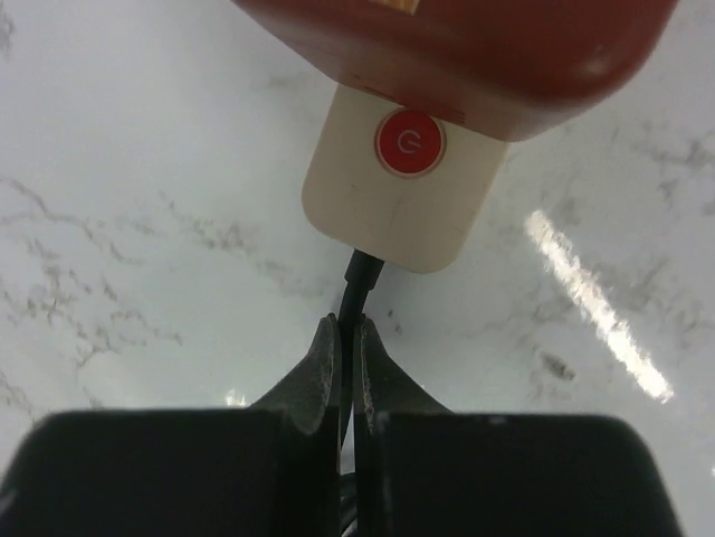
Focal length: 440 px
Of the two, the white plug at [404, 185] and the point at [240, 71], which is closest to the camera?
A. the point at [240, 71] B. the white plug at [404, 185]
B
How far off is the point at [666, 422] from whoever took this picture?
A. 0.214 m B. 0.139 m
B
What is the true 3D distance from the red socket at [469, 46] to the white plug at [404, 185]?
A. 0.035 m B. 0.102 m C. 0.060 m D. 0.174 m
C
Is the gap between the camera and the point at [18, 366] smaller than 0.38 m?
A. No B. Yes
B
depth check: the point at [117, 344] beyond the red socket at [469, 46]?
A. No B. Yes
B
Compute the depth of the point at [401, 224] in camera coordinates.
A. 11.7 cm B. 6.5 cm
A
